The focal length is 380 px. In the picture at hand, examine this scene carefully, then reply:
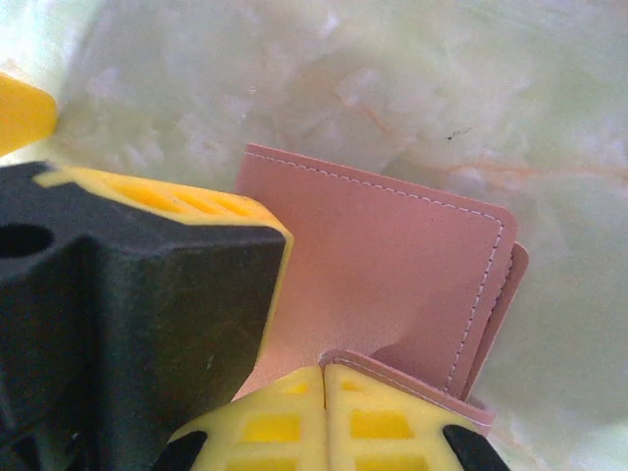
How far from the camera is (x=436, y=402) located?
0.300ft

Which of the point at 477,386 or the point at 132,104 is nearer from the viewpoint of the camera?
the point at 477,386

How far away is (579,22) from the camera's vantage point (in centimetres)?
9.1

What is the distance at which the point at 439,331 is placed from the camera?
94 mm

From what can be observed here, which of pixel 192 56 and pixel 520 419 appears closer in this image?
pixel 520 419

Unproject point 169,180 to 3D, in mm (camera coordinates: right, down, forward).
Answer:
(-50, -19, 128)

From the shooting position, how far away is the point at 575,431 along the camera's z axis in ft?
0.311

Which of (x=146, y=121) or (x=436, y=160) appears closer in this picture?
(x=436, y=160)

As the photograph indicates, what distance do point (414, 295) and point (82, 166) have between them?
12.6 centimetres

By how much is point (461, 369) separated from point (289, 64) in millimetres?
97

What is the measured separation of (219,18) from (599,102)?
0.109 metres

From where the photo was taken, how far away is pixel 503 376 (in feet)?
0.326

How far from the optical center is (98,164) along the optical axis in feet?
0.451

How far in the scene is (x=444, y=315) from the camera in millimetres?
93

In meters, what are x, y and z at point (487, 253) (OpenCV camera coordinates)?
(0.040, 0.004, 0.090)

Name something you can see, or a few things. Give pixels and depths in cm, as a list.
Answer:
- tan card holder [392, 266]: 9.7 cm

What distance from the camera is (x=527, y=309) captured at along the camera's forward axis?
97 millimetres

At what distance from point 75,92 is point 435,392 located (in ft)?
0.511
